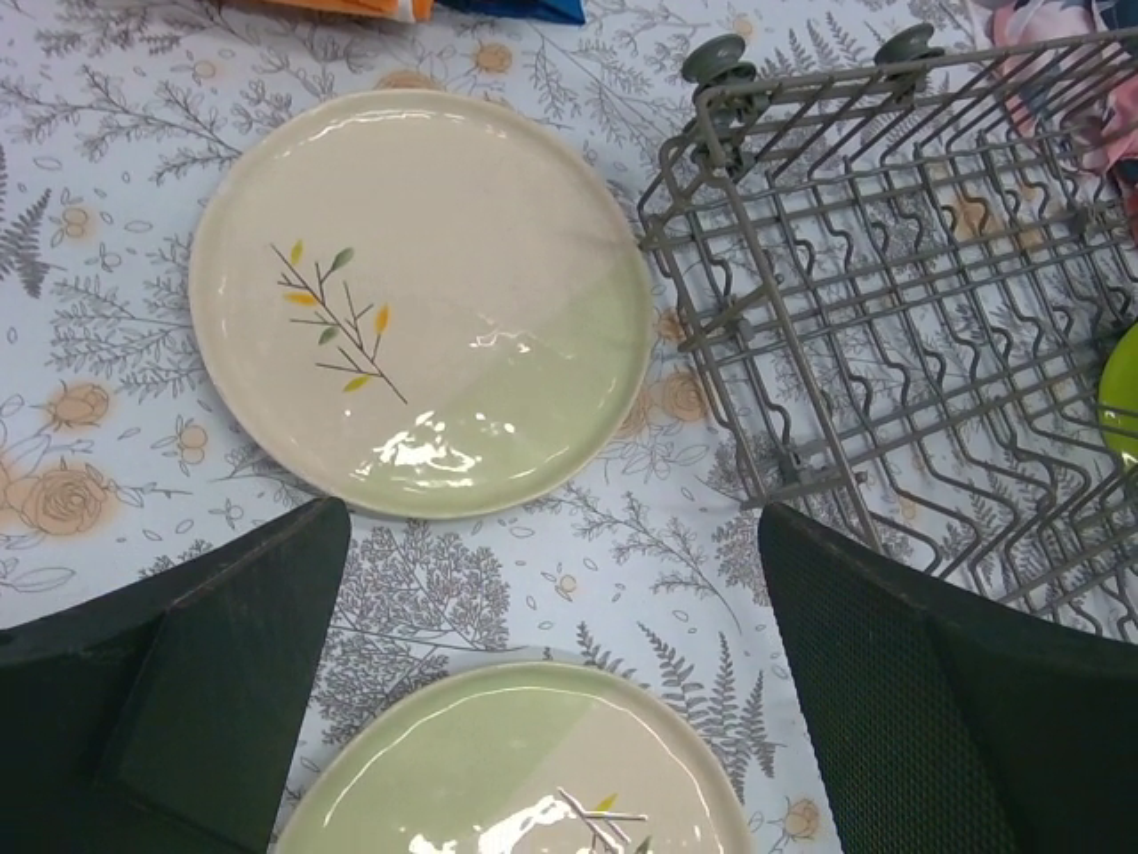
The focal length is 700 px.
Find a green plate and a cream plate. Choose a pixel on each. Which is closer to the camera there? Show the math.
Green plate: at (1121, 378), depth ≈ 42.5 cm
Cream plate: at (420, 301), depth ≈ 32.4 cm
Compare the depths: 32.4 < 42.5
Answer: cream plate
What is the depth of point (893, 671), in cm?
9.0
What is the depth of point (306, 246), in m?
0.314
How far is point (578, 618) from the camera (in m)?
0.321
